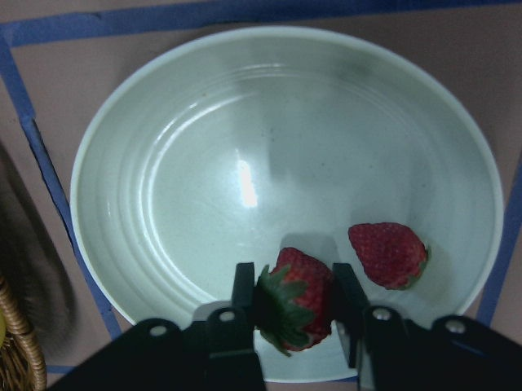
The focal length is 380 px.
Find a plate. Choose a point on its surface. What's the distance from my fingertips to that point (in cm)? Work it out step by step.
Where the fingertips would meet: at (295, 286), depth: about 15.9 cm
Plate: at (162, 204), depth: about 19.4 cm
Ahead = object depth - fingertip depth = 19.4 - 15.9 = 3.5 cm
Right of the fingertips: about -6.5 cm
Down from the fingertips: about -3.3 cm
Total distance = sqrt(ahead^2 + right^2 + down^2) = sqrt(3.5^2 + (-6.5)^2 + (-3.3)^2) = 8.1 cm
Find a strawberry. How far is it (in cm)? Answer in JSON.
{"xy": [300, 303], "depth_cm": 12.9}
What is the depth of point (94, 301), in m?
0.25
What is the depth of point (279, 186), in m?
0.18
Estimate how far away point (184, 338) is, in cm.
10.2
